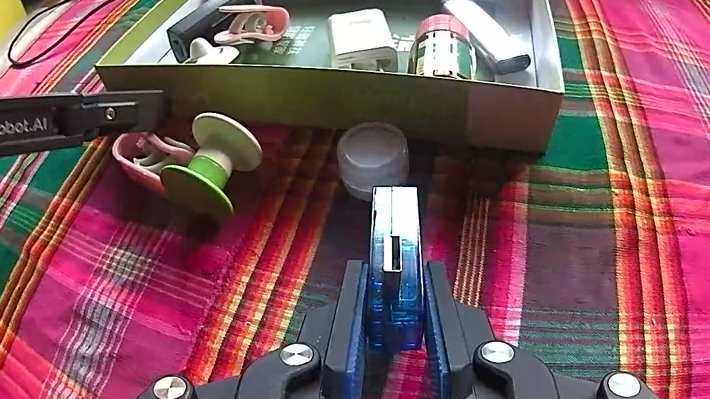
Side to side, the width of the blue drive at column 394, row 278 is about 0.015 meters.
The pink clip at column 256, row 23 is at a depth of 0.226 meters.
